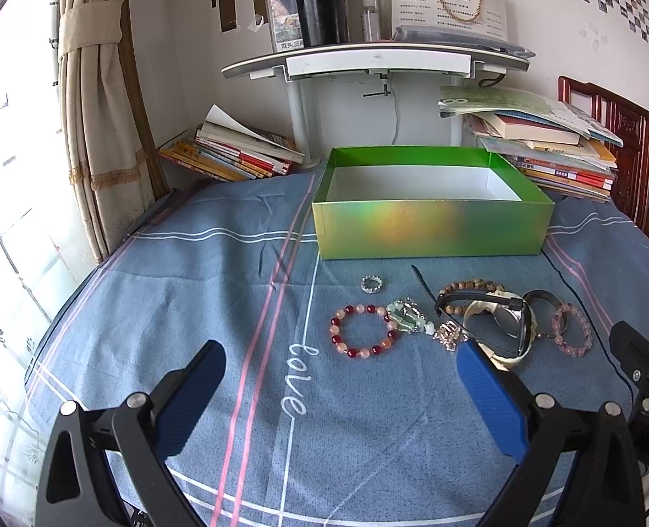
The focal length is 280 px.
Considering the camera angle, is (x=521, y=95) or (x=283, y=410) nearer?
(x=283, y=410)

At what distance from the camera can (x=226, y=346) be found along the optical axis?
9.42 inches

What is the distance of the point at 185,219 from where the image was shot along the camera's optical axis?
1.547 ft

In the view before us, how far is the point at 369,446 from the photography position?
15.8 cm

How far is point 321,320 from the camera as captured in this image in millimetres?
254

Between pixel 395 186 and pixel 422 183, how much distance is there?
4.6 cm

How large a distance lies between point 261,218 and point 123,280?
9.54 inches

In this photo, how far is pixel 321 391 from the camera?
0.651ft

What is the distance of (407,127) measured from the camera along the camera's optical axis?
1.949 feet

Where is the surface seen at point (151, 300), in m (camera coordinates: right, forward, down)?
(-0.219, 0.305, 0.046)

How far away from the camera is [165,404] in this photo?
6.6cm

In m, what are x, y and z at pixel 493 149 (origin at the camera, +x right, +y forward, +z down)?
(0.273, 0.372, -0.187)

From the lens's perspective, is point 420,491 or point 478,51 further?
point 478,51

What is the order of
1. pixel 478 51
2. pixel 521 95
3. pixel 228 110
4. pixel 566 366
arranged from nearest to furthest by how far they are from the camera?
1. pixel 566 366
2. pixel 478 51
3. pixel 521 95
4. pixel 228 110

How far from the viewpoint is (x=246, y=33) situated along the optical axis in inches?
18.81

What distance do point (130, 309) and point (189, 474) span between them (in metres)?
0.231

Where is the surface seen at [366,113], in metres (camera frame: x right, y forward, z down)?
(0.094, 0.587, -0.349)

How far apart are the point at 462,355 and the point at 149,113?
673 mm

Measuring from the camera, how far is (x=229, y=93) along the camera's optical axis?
57.7cm

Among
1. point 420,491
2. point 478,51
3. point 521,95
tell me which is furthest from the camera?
point 521,95

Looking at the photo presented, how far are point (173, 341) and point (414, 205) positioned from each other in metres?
0.278

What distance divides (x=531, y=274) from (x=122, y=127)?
0.667 m

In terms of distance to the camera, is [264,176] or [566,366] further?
[264,176]
